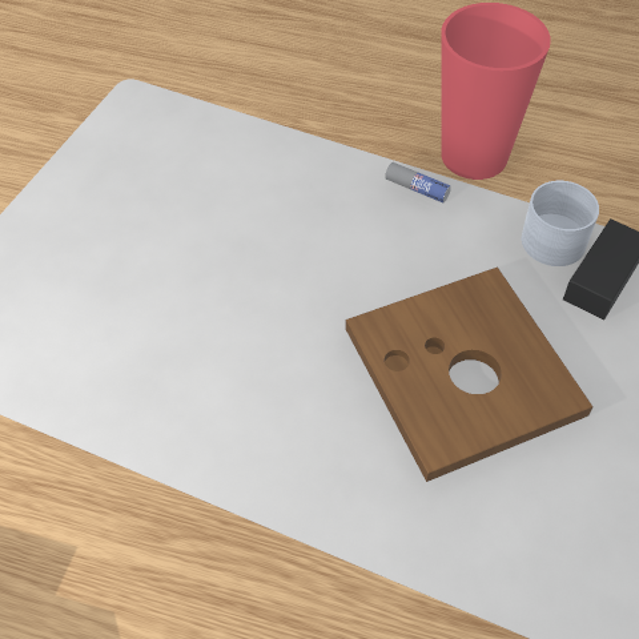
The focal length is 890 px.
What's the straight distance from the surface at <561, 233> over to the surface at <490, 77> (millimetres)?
117

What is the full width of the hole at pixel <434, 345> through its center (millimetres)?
13

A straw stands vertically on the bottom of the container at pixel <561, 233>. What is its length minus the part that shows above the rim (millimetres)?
34

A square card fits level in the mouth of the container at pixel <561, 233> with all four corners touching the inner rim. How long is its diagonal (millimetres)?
45

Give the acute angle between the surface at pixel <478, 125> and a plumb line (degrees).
6

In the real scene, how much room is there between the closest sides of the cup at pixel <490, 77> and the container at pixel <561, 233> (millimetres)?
48

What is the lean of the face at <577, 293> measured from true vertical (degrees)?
1

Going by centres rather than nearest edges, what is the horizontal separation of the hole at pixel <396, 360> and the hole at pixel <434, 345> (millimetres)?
28

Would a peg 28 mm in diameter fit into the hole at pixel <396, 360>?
No.

